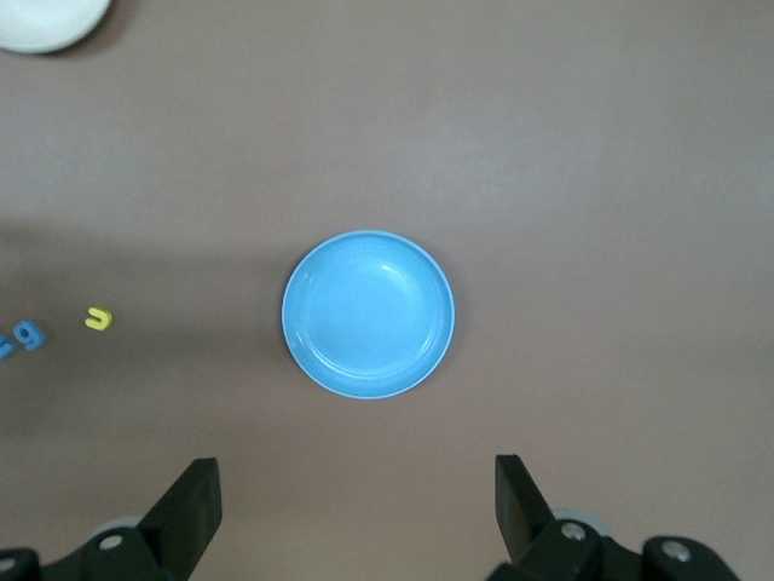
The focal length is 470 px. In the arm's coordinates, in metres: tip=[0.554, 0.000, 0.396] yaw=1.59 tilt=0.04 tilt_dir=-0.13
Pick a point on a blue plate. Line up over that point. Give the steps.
Blue plate: at (369, 303)
Spot straight below the gripper: (379, 290)
Error right in the image ≈ -0.011 m
Error up in the image ≈ -0.015 m
Image right, in the arm's axes = (cos(yaw), sin(yaw)) = (cos(1.59), sin(1.59)) = (-0.019, 1.000)
Image up, in the arm's axes = (-sin(yaw), cos(yaw)) = (-1.000, -0.019)
Move = error right × image right + error up × image up = -0.011 × (-0.019, 1.000) + (-0.015) × (-1.000, -0.019) = (0.015, -0.011) m
Target = tip + move = (0.554, 0.000) + (0.015, -0.011) = (0.569, -0.011) m
Distance to move = √(0.015² + (-0.011)²) = 0.019 m
Lined up to begin with (within 0.02 m)? 0.019 < 0.02, so yes
